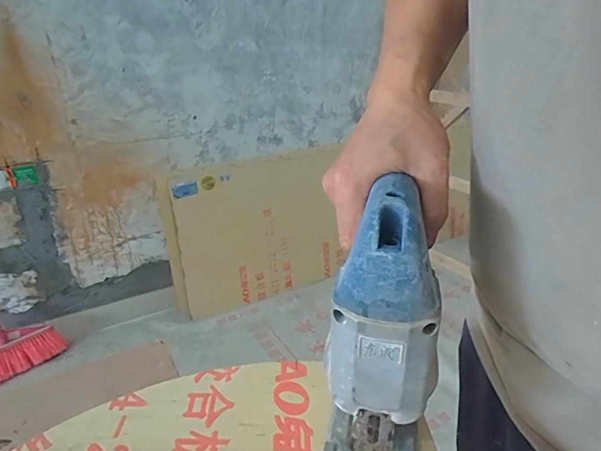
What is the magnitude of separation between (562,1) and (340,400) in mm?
260

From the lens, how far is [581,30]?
180 millimetres

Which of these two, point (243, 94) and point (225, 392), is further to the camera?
point (243, 94)

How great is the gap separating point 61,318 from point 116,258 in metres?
0.29

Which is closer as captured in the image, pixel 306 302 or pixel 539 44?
pixel 539 44

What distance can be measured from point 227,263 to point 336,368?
1.44 meters

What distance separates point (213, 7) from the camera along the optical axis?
1479 mm

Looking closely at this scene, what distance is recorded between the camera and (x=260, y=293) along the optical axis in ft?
5.83

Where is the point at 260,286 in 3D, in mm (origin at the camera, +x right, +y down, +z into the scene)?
(-178, 268, 1772)

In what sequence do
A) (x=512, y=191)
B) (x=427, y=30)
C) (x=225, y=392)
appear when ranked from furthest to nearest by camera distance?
1. (x=225, y=392)
2. (x=427, y=30)
3. (x=512, y=191)

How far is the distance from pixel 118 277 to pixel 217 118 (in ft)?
2.45

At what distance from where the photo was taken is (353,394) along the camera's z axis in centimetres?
27.6

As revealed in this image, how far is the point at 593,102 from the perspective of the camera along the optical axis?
184mm

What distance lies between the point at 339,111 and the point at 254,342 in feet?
3.56

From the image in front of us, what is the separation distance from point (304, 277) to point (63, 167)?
107.9 cm

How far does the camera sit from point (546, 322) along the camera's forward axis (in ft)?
0.87

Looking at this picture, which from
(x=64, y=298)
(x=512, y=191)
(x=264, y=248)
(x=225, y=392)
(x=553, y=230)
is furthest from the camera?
(x=264, y=248)

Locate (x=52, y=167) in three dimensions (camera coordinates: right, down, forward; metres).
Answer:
(-0.843, -0.196, 1.336)

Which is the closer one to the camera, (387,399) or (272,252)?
(387,399)

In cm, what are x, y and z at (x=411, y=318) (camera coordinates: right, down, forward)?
(6.4, 5.4, 24.1)

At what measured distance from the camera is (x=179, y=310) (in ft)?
5.59

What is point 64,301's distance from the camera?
1502mm

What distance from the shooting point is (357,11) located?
1.75 meters
